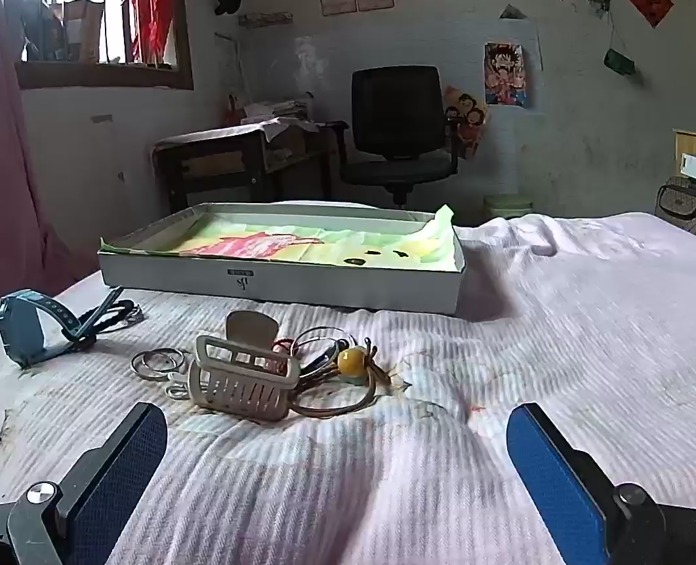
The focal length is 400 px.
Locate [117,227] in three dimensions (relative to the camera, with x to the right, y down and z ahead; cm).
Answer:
(-66.6, -16.2, 102.6)

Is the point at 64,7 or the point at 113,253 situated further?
the point at 64,7

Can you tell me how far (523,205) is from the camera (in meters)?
1.791

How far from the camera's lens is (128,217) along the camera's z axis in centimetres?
107.4

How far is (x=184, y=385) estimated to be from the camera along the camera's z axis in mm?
227

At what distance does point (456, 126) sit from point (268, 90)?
1082mm

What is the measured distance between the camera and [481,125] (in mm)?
2068

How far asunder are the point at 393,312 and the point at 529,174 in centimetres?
217.5

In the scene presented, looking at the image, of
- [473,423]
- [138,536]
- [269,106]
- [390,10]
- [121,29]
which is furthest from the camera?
[390,10]

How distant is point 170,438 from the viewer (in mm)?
165

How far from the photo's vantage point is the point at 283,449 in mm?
165

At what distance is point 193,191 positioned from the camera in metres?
1.231

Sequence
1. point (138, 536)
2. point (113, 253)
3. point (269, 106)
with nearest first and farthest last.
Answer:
point (138, 536)
point (113, 253)
point (269, 106)

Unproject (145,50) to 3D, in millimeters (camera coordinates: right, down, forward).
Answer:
(-741, -870, 1181)

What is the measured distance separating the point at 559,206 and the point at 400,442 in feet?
7.891

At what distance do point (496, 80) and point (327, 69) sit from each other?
95.2 centimetres

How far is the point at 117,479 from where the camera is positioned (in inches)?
2.86

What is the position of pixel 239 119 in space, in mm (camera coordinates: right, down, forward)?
(-492, -749, 1698)

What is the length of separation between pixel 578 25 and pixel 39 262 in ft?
8.847

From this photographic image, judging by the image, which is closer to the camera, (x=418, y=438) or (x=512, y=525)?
(x=512, y=525)

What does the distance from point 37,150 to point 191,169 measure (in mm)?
547

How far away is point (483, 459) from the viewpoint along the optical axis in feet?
0.543

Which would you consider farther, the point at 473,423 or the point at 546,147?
the point at 546,147
